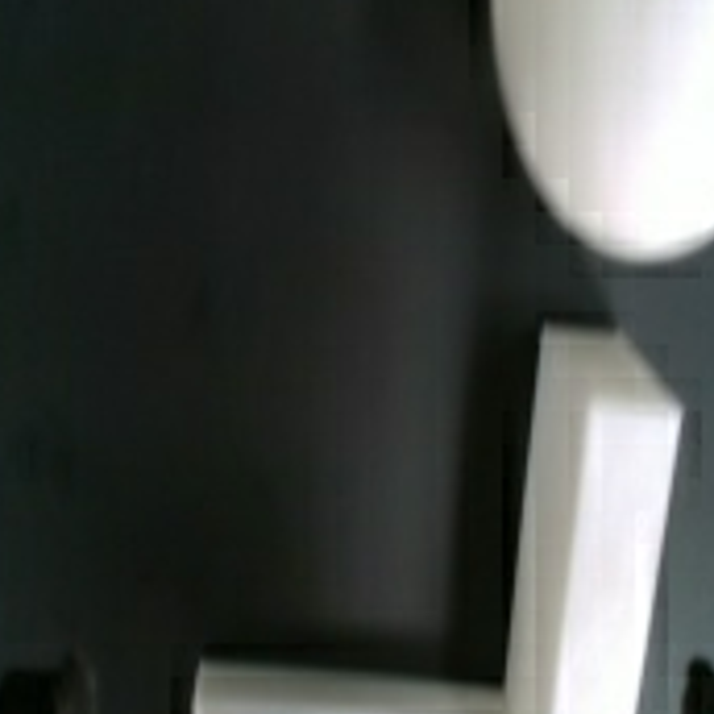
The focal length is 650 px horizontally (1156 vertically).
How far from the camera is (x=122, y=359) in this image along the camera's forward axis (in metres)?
0.163

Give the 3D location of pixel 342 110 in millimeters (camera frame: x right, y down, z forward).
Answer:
(-3, -33, 155)

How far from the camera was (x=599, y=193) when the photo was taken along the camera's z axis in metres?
0.120

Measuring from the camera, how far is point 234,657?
7.10 inches

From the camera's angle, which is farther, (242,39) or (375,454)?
(375,454)

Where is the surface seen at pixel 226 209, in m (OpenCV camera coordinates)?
(-0.031, -0.020, 0.157)

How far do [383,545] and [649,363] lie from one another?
74 mm

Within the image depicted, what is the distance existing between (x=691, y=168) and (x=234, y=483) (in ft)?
0.368

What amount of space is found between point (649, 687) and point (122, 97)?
0.556 ft

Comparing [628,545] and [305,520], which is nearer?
[628,545]

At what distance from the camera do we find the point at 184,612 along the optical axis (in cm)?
17.7

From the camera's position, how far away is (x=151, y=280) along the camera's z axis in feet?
0.522

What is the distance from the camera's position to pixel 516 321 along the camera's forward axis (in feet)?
0.552

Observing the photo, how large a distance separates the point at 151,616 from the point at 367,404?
0.067 meters

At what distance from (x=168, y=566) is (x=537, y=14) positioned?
120mm

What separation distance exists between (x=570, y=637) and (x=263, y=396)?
8.0 cm

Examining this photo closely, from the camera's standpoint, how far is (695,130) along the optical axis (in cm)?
10.7

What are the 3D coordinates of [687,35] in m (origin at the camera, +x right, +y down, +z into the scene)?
(0.051, -0.028, 0.102)

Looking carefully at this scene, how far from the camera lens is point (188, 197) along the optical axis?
15.6 cm

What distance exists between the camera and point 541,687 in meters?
0.160

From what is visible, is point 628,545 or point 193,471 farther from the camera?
point 193,471
